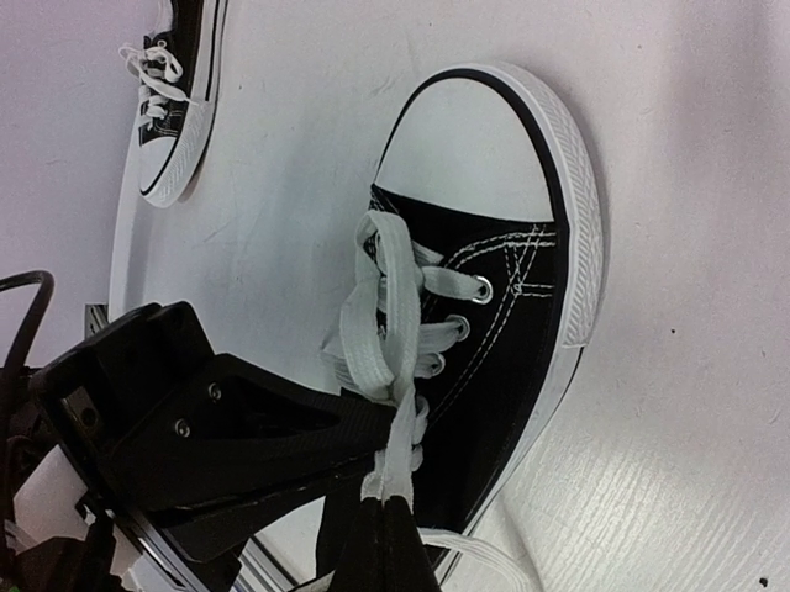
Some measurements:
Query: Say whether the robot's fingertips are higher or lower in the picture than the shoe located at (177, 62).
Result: Lower.
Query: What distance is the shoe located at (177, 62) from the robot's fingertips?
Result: About 14.9 inches.
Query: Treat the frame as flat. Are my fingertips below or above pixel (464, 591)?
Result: Above.
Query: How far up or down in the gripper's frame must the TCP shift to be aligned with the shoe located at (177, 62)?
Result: 5.4 inches up.
